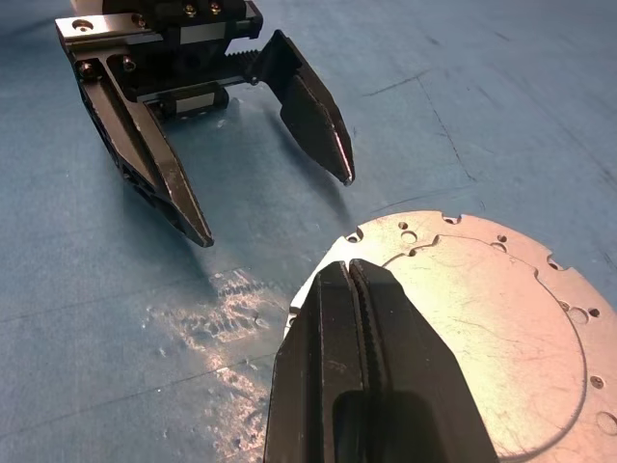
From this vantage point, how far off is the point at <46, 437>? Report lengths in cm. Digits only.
11.6
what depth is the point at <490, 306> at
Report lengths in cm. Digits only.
10.8
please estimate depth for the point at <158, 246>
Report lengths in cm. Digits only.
15.7
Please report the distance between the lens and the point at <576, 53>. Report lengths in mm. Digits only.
290
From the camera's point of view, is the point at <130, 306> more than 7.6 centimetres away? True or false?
True
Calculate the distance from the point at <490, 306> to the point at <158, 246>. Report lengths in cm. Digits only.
12.3
